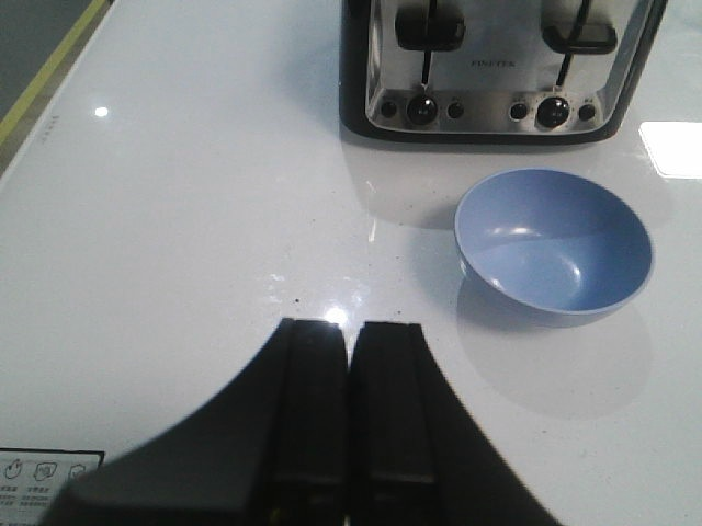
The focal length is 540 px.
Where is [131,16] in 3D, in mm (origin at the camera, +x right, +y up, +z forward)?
(-281, 282, 689)

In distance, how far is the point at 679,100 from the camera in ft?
1.821

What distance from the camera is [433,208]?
0.469 metres

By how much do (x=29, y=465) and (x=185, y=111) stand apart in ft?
1.166

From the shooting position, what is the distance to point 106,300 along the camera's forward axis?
41.2cm

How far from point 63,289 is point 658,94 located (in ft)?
1.937

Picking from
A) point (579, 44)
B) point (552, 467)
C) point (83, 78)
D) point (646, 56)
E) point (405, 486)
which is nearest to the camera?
point (405, 486)

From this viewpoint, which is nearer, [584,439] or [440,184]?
[584,439]

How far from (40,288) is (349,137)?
29.8 centimetres

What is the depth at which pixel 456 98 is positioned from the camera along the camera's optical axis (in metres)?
0.473

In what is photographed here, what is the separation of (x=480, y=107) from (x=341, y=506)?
0.447 meters

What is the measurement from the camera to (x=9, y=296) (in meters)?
0.416

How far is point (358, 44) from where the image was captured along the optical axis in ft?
1.449

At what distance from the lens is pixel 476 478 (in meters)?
0.071

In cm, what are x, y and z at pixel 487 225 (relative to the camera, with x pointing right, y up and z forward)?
(10.8, 1.1, 43.0)

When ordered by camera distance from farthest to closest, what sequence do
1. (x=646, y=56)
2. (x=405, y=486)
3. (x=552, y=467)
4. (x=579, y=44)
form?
1. (x=646, y=56)
2. (x=579, y=44)
3. (x=552, y=467)
4. (x=405, y=486)

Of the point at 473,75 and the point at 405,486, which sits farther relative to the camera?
the point at 473,75

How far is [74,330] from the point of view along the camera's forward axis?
0.396 metres

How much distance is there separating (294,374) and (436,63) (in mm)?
403

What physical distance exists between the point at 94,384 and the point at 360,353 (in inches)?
12.94

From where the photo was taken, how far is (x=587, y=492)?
321mm

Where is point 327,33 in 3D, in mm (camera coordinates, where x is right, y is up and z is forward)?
(-30, 249, 655)

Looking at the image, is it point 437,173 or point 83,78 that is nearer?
point 437,173
